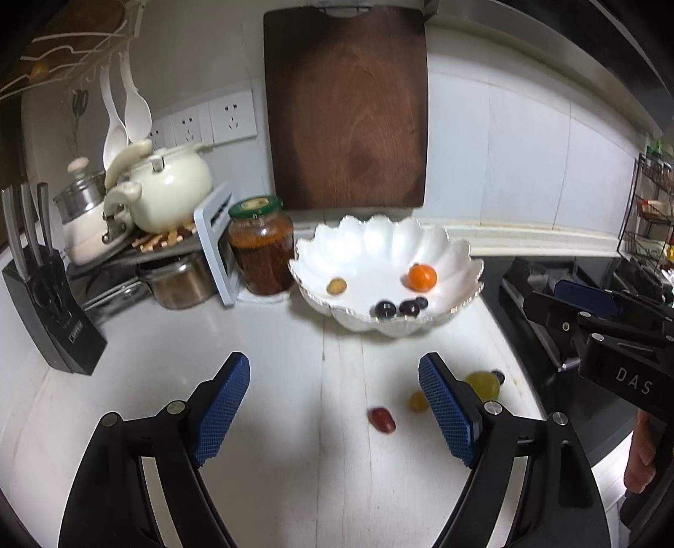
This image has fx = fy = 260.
Question: Can you tell me which is farther away, pixel <387, 506> or pixel <352, 146>?
[A] pixel <387, 506>
[B] pixel <352, 146>
Answer: [B] pixel <352, 146>

Question: Can you tell me which is farther away, pixel <483, 407> or pixel <419, 353>?
[A] pixel <419, 353>
[B] pixel <483, 407>
Answer: [A] pixel <419, 353>

Question: Can you tell me which is farther away, pixel <162, 140> or pixel <480, 87>?
[A] pixel <480, 87>
[B] pixel <162, 140>
Answer: [B] pixel <162, 140>

Question: In this picture, how far from the camera is pixel <272, 343>?
[A] 49.3 cm
[B] 33.5 cm
Answer: [B] 33.5 cm

Question: how far between pixel <352, 146> and pixel <419, 353>
[A] 33.5 cm
[B] 16.3 cm
[C] 11.3 cm
[D] 23.3 cm
Answer: [A] 33.5 cm

Question: how far between pixel <480, 87> and pixel <483, 407>
[A] 75.7 cm
[B] 53.0 cm
Answer: [B] 53.0 cm

